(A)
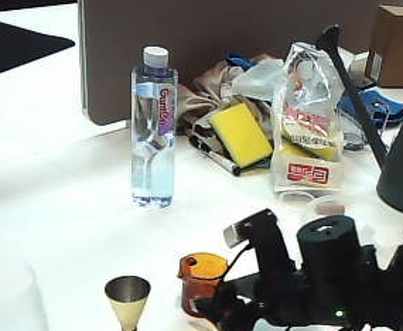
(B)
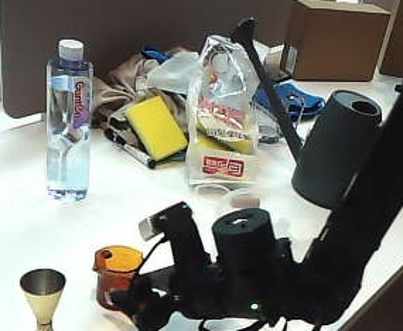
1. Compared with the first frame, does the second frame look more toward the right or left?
right
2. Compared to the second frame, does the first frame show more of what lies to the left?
yes
